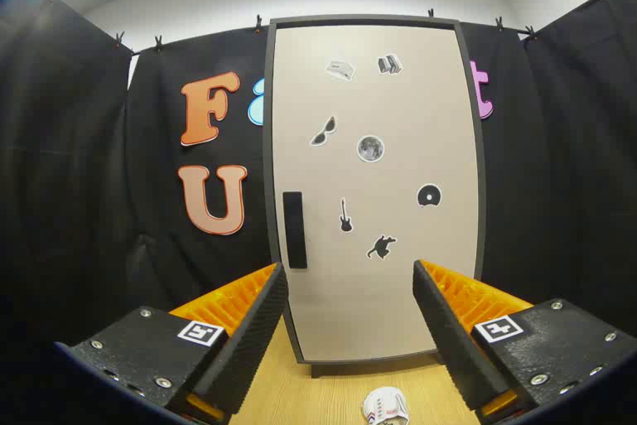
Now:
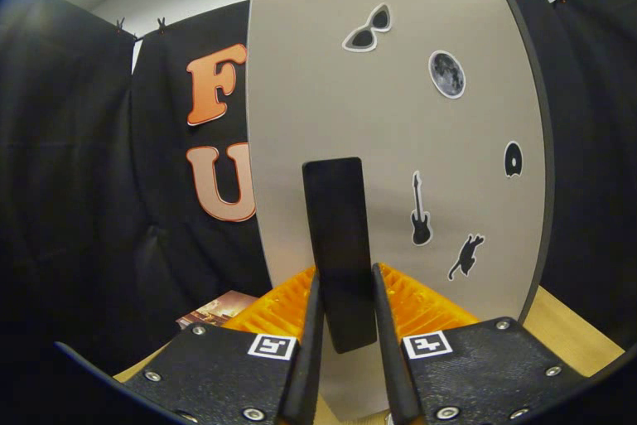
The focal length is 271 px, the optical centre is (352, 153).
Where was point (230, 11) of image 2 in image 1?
[225, 37]
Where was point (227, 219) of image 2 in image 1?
[214, 232]
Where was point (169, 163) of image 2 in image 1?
[161, 178]
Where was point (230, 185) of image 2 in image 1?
[218, 203]
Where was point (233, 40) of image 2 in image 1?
[226, 67]
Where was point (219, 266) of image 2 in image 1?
[203, 274]
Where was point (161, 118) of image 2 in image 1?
[154, 134]
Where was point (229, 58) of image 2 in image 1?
[221, 85]
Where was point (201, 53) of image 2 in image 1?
[196, 77]
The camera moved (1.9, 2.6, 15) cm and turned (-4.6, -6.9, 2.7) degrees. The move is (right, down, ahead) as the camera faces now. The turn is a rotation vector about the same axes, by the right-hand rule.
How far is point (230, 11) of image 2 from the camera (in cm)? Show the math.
Same point in image 1: (225, 37)
Lens distortion: too large to triangulate
Depth by eye ≈ 83.2 cm
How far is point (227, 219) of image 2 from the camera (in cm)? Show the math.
Same point in image 1: (214, 232)
Lens distortion: too large to triangulate
Depth by eye ≈ 80.4 cm
